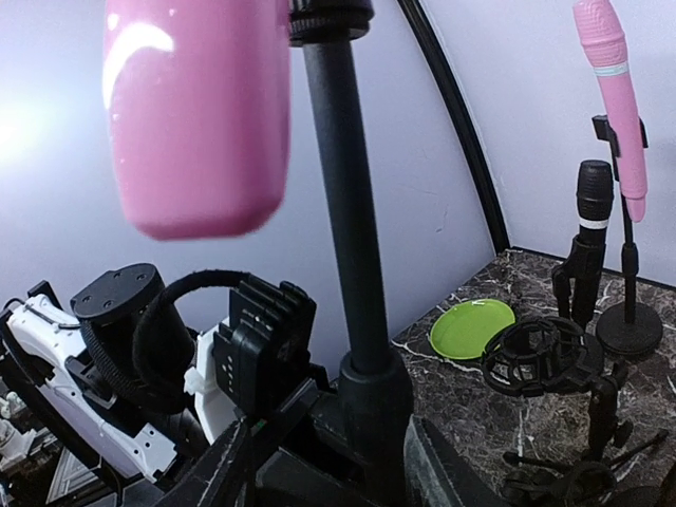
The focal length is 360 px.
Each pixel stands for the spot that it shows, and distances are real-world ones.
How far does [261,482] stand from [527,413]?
405mm

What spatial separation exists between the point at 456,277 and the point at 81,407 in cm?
75.2

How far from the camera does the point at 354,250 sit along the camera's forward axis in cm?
8.9

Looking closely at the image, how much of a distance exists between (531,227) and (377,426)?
2.416 feet

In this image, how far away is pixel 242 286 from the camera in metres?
0.127

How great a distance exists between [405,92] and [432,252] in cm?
33.7

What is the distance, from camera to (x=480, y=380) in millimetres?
484

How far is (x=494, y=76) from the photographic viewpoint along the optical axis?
0.570 metres

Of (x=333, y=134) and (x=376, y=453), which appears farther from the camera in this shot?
(x=376, y=453)

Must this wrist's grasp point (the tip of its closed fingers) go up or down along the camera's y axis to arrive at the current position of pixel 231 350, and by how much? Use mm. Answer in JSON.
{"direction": "up", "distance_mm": 20}

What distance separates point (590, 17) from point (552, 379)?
0.301 meters

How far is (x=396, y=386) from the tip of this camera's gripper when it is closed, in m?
0.025

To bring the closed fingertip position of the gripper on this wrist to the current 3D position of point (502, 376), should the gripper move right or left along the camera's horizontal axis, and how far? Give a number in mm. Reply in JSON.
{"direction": "right", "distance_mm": 150}

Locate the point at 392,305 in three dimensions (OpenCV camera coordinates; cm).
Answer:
(13.1, 10.6, 73.0)

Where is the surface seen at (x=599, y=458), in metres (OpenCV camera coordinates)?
(0.235, 0.178, 0.217)

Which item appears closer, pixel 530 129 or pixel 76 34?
pixel 76 34

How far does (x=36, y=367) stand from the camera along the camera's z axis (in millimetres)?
332

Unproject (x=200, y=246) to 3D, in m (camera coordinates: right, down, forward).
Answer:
(-0.211, -0.013, 0.570)

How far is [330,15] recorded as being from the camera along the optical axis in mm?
66

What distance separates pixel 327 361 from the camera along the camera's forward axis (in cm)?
69.6

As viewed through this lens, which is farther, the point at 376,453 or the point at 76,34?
the point at 76,34

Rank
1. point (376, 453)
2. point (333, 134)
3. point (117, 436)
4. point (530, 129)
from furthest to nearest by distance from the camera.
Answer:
point (530, 129)
point (117, 436)
point (376, 453)
point (333, 134)

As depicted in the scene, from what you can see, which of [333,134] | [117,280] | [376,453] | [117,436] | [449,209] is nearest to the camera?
[333,134]

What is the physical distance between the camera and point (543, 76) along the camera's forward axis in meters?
0.477

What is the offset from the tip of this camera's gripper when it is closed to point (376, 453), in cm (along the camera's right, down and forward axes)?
(1.6, 1.4, 1.3)

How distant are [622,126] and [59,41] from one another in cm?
77.1

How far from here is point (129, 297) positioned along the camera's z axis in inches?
6.64
